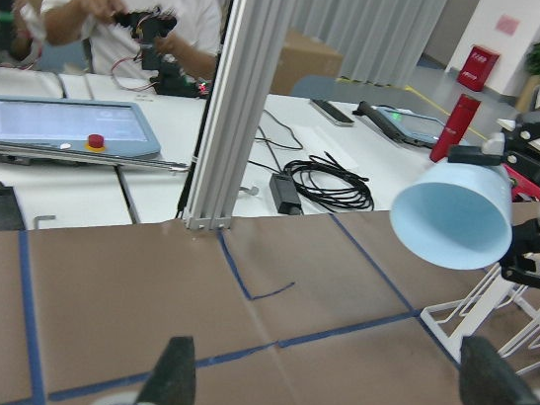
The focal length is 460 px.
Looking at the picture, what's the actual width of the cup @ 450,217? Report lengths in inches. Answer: About 3.6in, judging by the image.
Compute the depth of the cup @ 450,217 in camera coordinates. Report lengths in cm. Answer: About 39.3cm.
